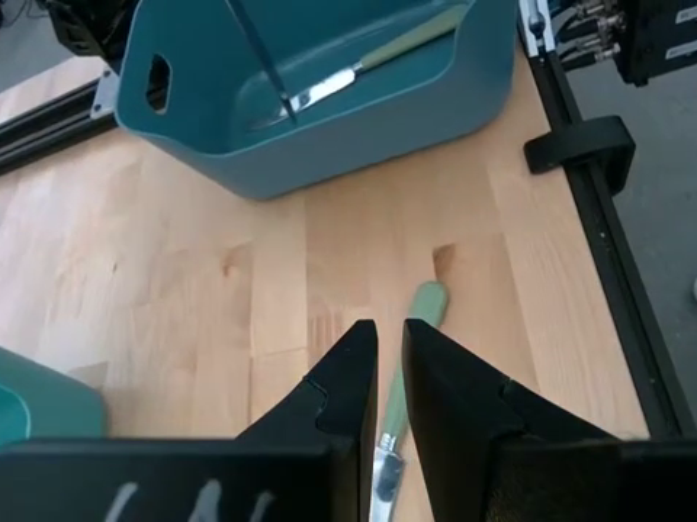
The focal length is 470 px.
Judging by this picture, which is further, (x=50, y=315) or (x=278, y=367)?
(x=50, y=315)

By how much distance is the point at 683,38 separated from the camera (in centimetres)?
45.3

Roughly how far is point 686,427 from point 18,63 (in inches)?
142.14

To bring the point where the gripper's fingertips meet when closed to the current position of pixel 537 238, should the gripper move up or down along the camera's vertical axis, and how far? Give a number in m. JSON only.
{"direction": "up", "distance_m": 0.034}

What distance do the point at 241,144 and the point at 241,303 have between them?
0.158 meters

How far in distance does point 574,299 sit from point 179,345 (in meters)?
0.286

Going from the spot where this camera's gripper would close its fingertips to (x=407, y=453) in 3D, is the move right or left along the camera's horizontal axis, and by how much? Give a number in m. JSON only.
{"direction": "right", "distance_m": 0.026}

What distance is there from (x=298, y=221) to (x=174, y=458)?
1.134 ft

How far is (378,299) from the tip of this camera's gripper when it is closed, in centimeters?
21.1

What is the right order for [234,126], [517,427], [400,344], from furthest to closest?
[234,126] > [400,344] > [517,427]

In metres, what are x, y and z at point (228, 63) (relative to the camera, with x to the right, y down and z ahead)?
(-0.110, -0.182, 0.431)

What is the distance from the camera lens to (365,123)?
30.9 centimetres

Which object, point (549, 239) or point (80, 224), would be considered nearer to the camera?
point (549, 239)

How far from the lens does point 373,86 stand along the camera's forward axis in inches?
15.91

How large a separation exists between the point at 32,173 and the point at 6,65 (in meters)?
3.072

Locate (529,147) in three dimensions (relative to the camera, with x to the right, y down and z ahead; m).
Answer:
(0.121, -0.076, 0.316)

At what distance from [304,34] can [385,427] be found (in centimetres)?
34.8

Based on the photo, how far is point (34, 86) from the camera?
2.145 feet

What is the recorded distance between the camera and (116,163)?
51.5 centimetres

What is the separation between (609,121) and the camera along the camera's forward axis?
30.1 centimetres

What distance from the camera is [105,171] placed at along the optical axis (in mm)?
517

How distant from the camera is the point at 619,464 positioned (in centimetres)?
3.6

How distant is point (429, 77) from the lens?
1.272ft

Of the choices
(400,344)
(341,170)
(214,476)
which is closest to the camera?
(214,476)

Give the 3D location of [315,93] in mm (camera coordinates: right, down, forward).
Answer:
(-30, -151, 423)

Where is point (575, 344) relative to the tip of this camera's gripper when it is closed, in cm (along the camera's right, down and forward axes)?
(11.8, 2.6, 15.3)
